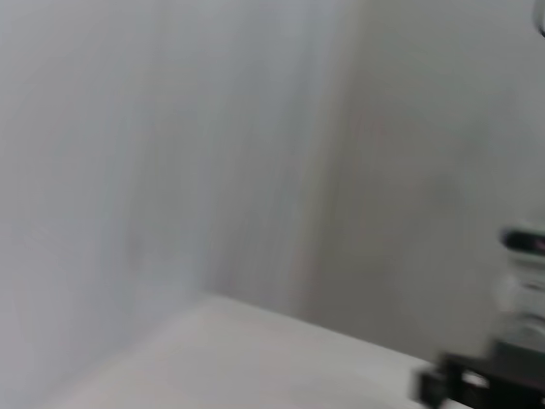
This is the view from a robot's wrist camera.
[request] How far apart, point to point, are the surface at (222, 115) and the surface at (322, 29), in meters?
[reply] Roughly 0.550 meters.
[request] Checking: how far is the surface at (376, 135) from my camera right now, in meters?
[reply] It's roughly 1.526 meters from the lens.
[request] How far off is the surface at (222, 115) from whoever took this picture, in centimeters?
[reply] Somewhere near 86.2 centimeters.
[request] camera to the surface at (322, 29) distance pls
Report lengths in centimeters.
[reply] 131.2 centimeters or so.
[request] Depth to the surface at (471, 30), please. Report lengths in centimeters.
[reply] Approximately 145.5 centimeters.
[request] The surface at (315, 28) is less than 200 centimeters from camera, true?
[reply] yes
